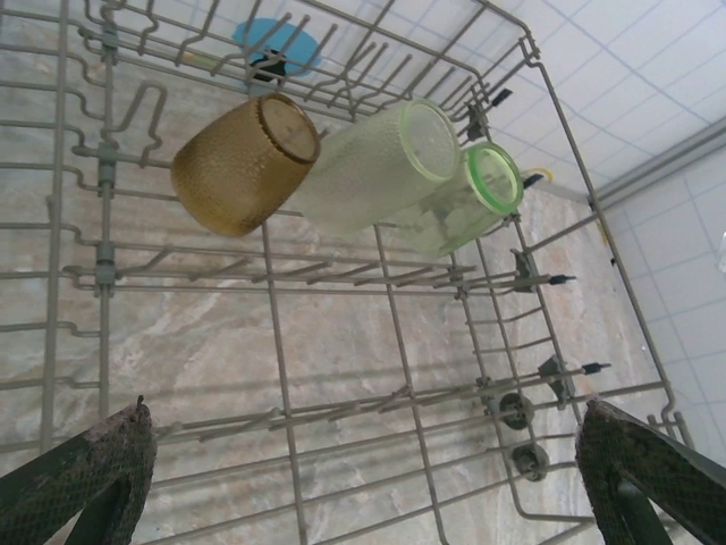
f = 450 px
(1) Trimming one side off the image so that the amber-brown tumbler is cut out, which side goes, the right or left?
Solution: Left
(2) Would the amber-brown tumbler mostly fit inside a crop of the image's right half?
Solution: No
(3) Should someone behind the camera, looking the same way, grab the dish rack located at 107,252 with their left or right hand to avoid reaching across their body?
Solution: Left
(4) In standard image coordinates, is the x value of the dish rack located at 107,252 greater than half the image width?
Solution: No
